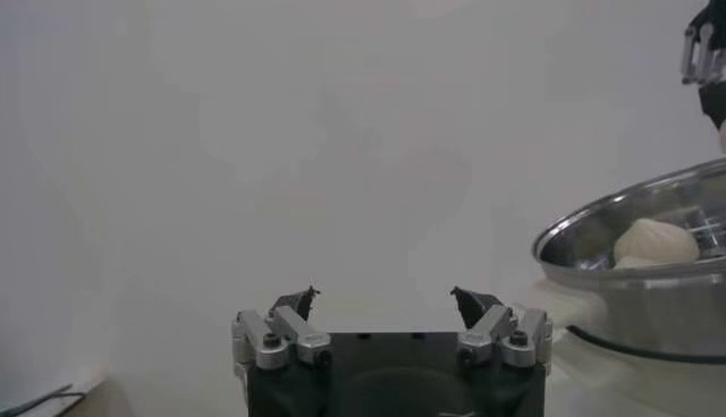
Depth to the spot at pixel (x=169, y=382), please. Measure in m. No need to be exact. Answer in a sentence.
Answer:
The spot at pixel (x=169, y=382) sits 0.64 m from the camera.
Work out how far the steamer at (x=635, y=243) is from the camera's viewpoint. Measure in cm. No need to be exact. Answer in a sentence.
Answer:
In camera coordinates, the steamer at (x=635, y=243) has a depth of 41 cm.
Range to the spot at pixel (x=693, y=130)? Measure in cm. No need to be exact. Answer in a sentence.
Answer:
Measured from the camera, the spot at pixel (x=693, y=130) is 69 cm away.
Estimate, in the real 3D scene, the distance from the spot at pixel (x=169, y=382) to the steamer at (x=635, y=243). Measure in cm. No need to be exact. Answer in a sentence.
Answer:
The distance of the spot at pixel (x=169, y=382) from the steamer at (x=635, y=243) is about 73 cm.
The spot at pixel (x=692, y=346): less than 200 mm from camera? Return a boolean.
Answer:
false
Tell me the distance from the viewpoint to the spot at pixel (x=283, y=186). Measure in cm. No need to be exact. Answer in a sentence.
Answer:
Relative to the camera, the spot at pixel (x=283, y=186) sits at a depth of 64 cm.
